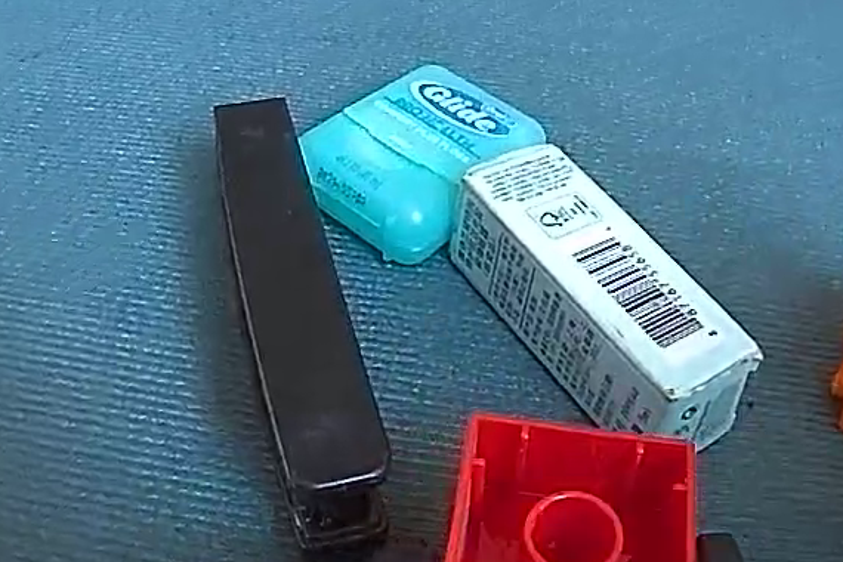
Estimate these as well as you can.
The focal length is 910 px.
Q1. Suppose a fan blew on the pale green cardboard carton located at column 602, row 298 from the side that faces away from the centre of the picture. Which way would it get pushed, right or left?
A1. Left.

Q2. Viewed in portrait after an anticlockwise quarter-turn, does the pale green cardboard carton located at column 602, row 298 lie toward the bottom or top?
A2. Top.

